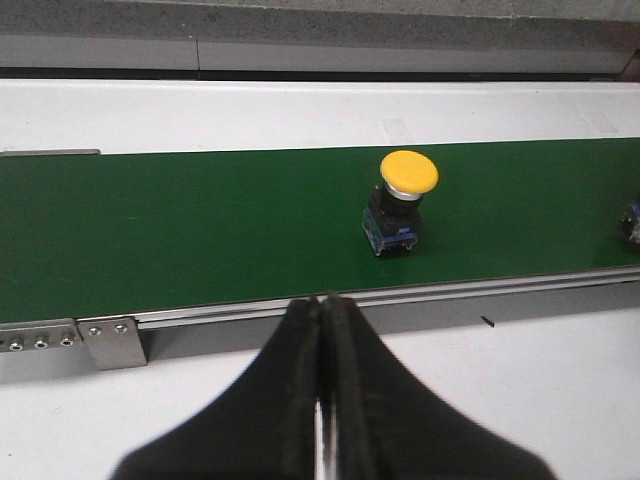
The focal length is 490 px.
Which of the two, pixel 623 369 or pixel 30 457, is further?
pixel 623 369

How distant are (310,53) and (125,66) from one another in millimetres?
214

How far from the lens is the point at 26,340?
0.982ft

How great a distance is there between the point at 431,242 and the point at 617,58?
49.3 centimetres

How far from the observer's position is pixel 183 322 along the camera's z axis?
32.6 cm

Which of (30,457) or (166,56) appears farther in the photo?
(166,56)

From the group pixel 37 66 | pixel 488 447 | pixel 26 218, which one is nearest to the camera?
pixel 488 447

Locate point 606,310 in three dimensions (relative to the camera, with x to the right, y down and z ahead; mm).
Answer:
(254, 82, 440)

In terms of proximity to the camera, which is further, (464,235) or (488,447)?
(464,235)

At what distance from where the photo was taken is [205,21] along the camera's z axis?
528 millimetres

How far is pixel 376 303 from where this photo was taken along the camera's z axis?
35.4 cm

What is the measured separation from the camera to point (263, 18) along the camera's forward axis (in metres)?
0.534

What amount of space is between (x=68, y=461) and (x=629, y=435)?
1.289 ft

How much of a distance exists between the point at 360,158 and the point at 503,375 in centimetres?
21.2

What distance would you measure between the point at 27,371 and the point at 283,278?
191 millimetres

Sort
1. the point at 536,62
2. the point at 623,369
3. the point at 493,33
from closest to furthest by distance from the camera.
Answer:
the point at 623,369 < the point at 493,33 < the point at 536,62

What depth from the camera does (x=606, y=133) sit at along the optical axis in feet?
2.021

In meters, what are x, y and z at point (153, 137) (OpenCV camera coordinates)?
(-0.175, -0.084, 0.514)

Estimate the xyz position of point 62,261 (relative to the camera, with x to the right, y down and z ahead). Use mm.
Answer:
(-172, 29, 329)

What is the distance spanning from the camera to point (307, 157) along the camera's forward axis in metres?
0.427

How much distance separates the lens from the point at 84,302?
311mm

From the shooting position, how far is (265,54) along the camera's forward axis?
57.9 centimetres

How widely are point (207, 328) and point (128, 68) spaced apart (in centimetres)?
34.4
